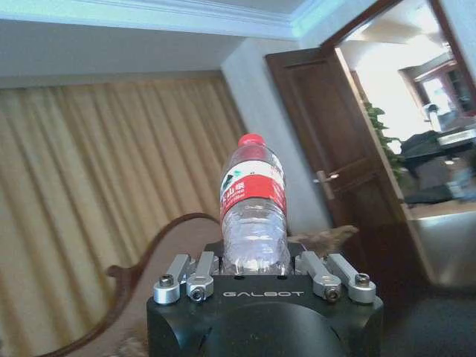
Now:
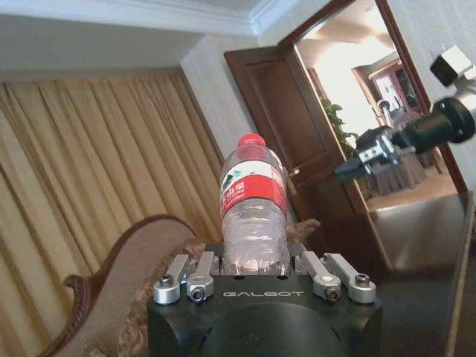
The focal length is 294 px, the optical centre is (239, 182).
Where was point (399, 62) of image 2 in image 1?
[452, 63]
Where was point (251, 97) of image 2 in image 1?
[290, 100]
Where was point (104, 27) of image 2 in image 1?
[152, 33]
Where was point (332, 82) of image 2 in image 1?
[375, 84]
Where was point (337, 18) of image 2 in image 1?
[383, 19]
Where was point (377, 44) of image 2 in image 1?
[427, 44]
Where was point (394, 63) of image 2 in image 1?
[446, 64]
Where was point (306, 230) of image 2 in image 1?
[343, 237]
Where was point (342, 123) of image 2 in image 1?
[383, 127]
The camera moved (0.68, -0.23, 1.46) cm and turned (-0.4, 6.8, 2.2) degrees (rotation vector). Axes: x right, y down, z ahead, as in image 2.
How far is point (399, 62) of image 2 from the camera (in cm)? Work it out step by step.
In image 1: (452, 63)
Lens distortion: small
With the camera's turn undone = (452, 63) rotated by (0.4, -6.8, -2.2) degrees = (399, 62)
Shift in x = 399 - 399 = 0 px, too small to triangulate
Depth by eye ~ 224.8 cm
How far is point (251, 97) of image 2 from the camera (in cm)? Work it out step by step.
In image 1: (290, 100)
Lens distortion: small
With the camera's turn undone = (290, 100) rotated by (0.4, -6.8, -2.2) degrees = (252, 98)
Shift in x = 252 - 251 = 1 px, too small to triangulate
Depth by eye ~ 230.5 cm
